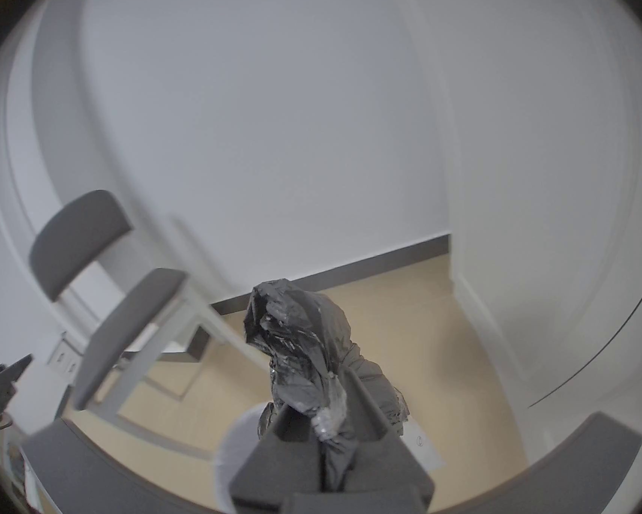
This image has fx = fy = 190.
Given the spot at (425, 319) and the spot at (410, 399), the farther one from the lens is the spot at (425, 319).
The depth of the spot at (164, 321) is 31.2 centimeters.
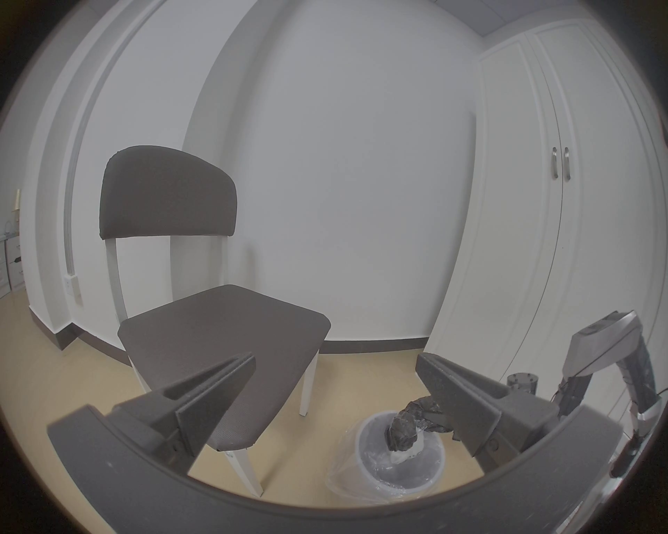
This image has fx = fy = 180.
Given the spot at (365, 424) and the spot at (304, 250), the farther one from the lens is the spot at (304, 250).
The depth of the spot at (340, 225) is 77.6 centimeters.
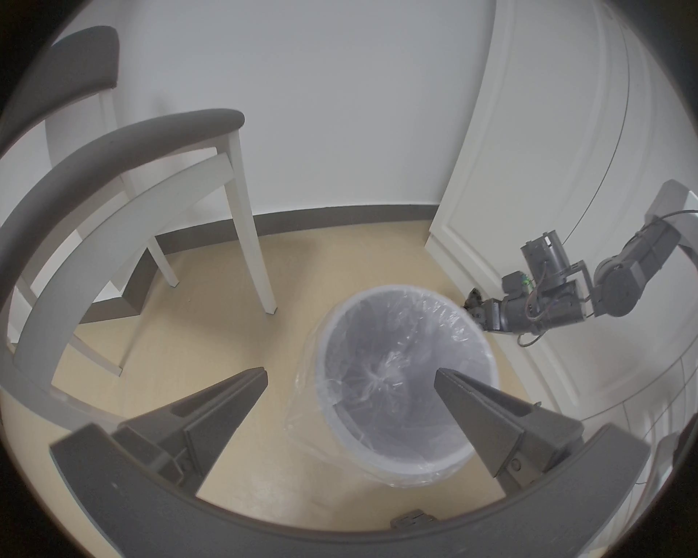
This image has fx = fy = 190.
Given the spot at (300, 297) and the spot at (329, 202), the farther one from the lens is the spot at (329, 202).
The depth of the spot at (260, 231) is 68.5 centimeters.
